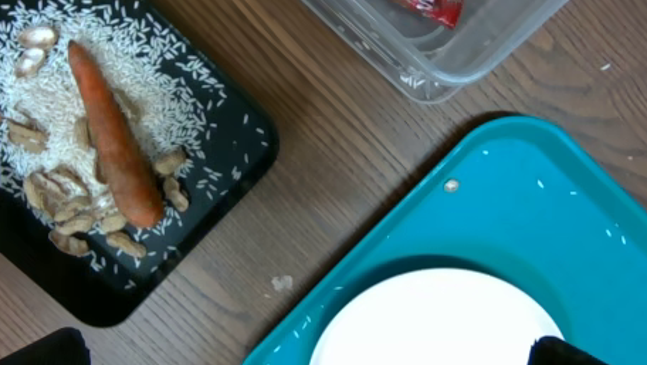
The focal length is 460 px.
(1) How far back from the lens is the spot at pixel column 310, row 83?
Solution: 312 millimeters
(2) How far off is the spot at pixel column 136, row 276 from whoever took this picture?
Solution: 335 millimeters
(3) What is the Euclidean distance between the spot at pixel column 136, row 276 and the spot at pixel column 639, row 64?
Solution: 376 millimeters
